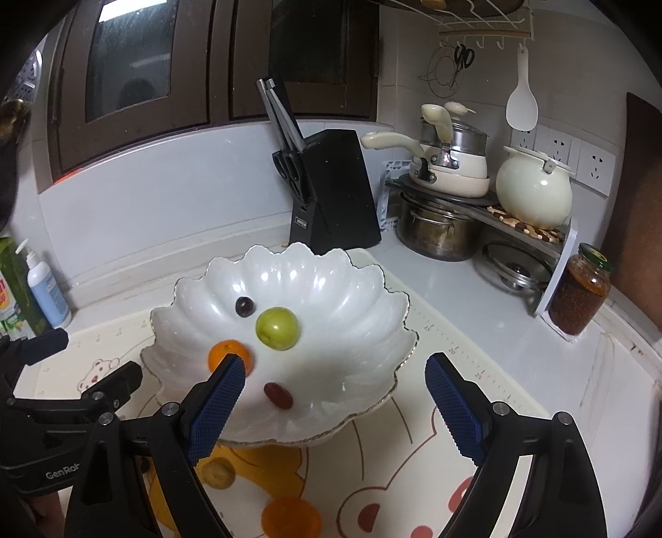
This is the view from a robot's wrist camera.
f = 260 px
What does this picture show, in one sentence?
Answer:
A black gripper reaches over a kitchen counter where a white scalloped bowl holds a few small fruits, with a knife block, pots and a jar behind it.
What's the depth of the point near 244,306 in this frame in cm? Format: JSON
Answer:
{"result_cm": 31.8}
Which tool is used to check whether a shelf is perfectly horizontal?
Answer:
A spirit level
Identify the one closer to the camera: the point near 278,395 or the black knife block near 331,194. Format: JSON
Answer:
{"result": "point near 278,395"}
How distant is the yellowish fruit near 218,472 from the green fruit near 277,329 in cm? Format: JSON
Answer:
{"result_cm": 16.3}
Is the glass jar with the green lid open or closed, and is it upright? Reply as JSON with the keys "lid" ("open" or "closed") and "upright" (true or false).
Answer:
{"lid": "closed", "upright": true}
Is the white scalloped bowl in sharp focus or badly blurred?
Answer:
In sharp focus
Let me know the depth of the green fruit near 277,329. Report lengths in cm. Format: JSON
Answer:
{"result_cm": 26.5}
